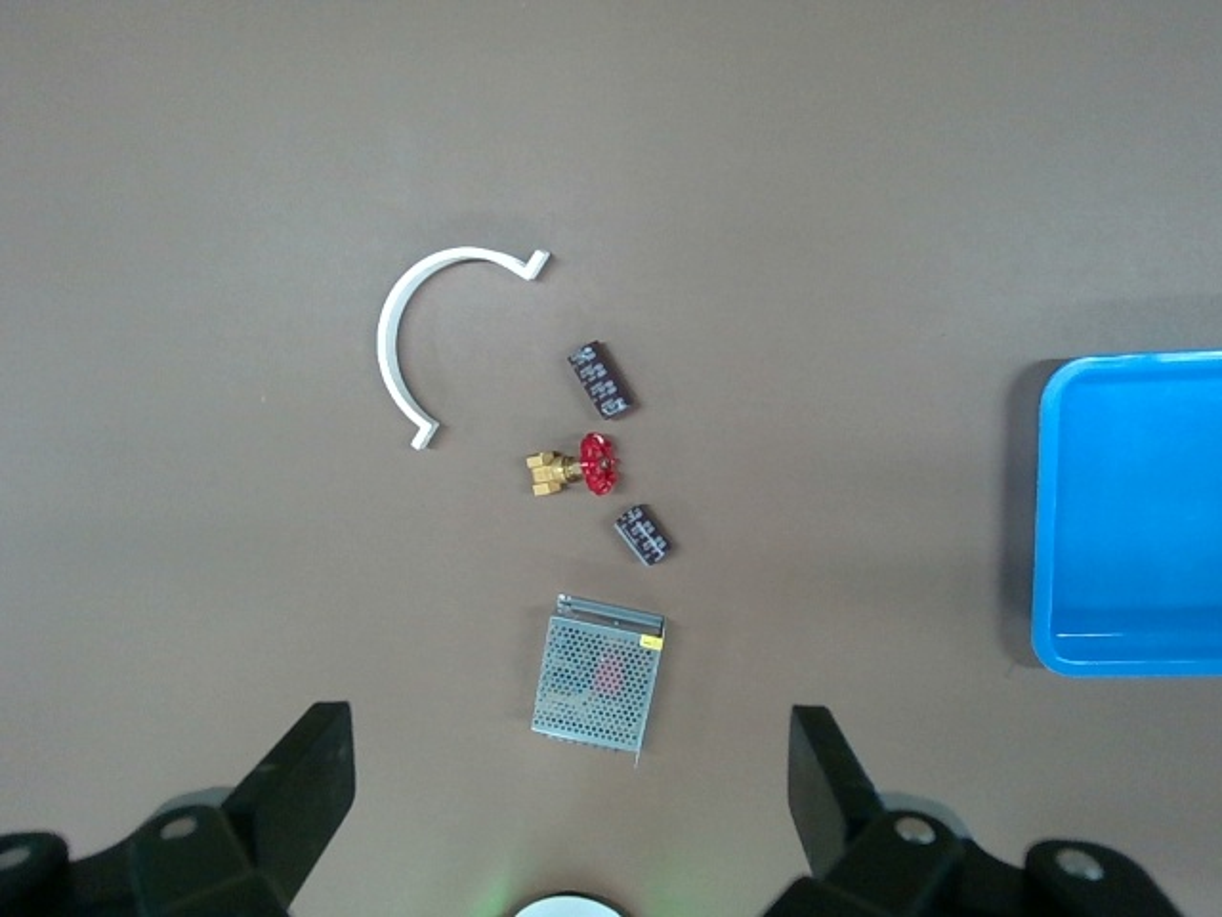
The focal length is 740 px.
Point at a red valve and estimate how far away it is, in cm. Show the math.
Location: (600, 459)
Opposite edges: (595, 432), (601, 493)
Apparent size = √((601 - 595)² + (493 - 432)²) = 61 px
Real size ≈ 5.0 cm
Distance from the camera = focal length × real size / apparent size = 740 × 5.0 / 61 = 60.7 cm
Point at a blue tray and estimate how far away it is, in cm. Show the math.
Location: (1127, 602)
Opposite edges: (1127, 356), (1127, 675)
Apparent size = 675 - 356 = 319 px
Real size ≈ 26.0 cm
Distance from the camera = focal length × real size / apparent size = 740 × 26.0 / 319 = 60.3 cm
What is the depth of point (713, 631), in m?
0.66
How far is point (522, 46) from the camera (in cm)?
59.8
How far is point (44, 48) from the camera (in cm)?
63.3
